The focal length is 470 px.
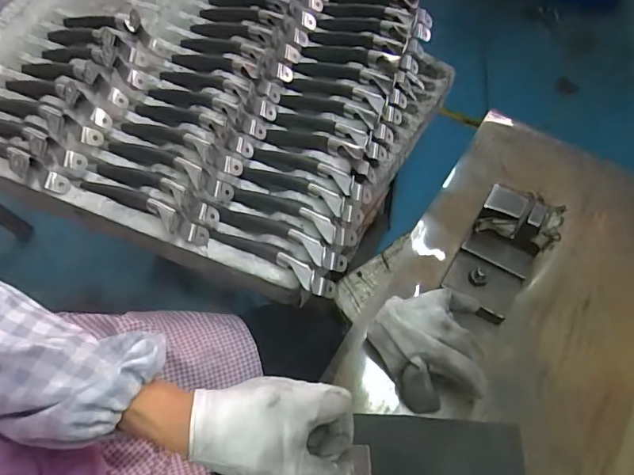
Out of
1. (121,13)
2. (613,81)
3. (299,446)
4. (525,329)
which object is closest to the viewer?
(299,446)

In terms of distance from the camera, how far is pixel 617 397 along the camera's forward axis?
40.0 centimetres

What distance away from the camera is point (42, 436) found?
1.015 feet

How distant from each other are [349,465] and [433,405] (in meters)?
0.093

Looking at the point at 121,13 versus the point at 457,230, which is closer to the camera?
the point at 457,230

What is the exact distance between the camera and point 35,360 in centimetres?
31.5

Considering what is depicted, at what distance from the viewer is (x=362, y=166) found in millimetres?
609

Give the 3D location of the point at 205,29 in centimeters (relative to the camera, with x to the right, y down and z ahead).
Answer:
(-17.1, -31.9, 71.7)

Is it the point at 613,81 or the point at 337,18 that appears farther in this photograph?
the point at 613,81

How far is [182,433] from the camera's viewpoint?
1.026 feet

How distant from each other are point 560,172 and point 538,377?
8.11 inches

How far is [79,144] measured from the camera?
602 mm

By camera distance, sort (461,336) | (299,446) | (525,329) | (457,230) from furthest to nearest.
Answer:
(457,230) > (525,329) > (461,336) > (299,446)

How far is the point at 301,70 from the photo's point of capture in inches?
28.44

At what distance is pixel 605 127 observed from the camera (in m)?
1.896

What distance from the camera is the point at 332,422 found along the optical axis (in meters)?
0.335

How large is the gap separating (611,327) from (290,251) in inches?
13.22

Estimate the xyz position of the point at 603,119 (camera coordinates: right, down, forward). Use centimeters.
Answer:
(115.5, -47.4, 188.7)

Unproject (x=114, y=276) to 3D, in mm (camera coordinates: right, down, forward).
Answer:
(-535, 104, 1237)

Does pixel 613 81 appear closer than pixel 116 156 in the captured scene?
No

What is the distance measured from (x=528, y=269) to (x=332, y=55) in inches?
18.27

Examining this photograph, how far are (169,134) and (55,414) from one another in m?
0.407
